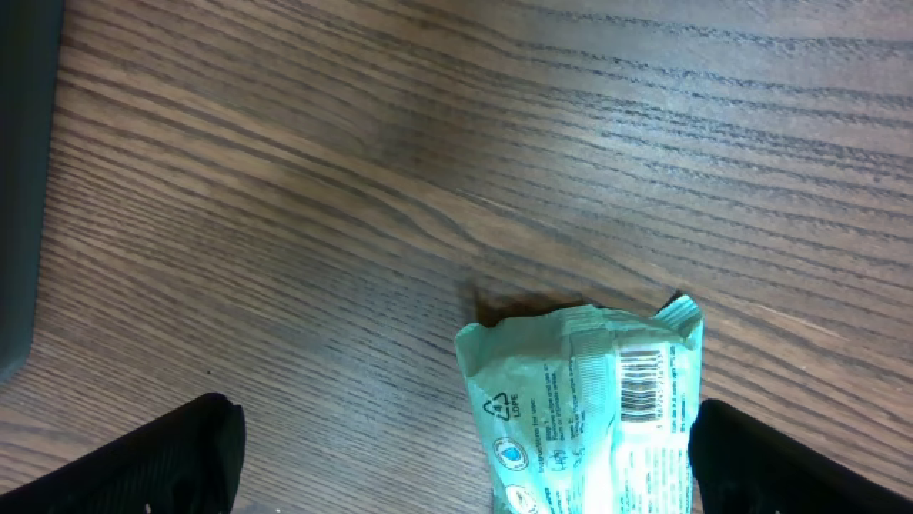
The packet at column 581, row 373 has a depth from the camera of 15.3 centimeters.
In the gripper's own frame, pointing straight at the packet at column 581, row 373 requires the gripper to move down.
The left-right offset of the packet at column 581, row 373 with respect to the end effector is 4.1 centimeters to the right.
